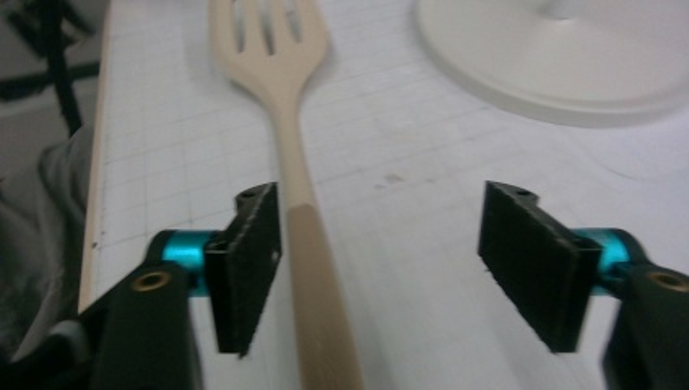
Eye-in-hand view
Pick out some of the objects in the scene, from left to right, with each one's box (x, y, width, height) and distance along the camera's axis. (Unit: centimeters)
wooden fork: [210, 0, 154, 390], 23.2 cm
white round base: [416, 0, 273, 127], 22.7 cm

